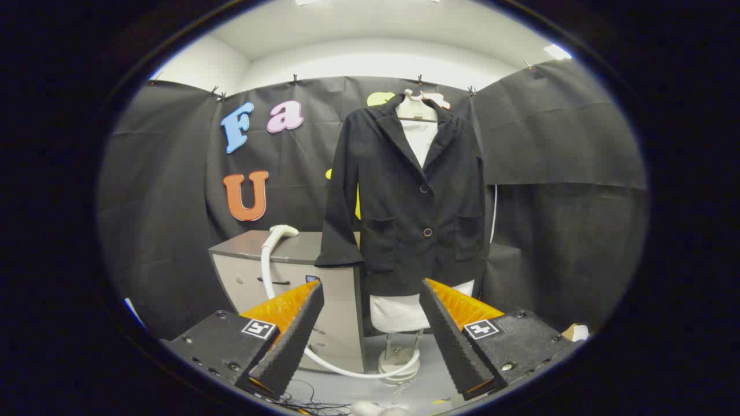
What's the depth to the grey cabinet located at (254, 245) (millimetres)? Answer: approximately 519 millimetres
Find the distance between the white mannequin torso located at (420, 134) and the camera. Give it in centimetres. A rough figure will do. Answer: approximately 48 centimetres
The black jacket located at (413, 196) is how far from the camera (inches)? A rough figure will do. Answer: approximately 18 inches
